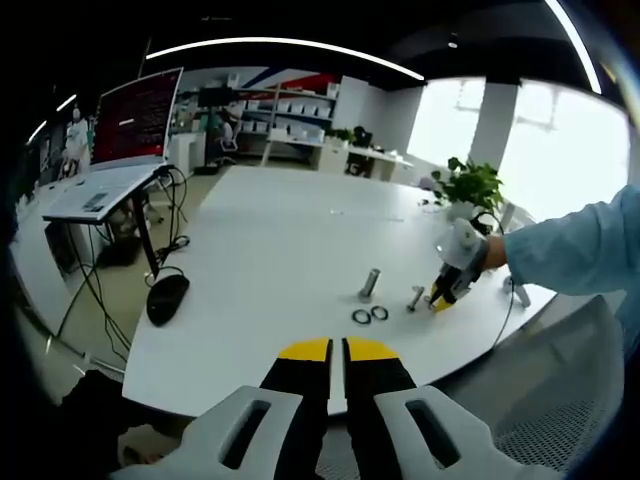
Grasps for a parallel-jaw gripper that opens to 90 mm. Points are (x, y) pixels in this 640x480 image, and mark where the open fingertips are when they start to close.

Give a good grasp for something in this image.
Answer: [[365, 274], [377, 293]]

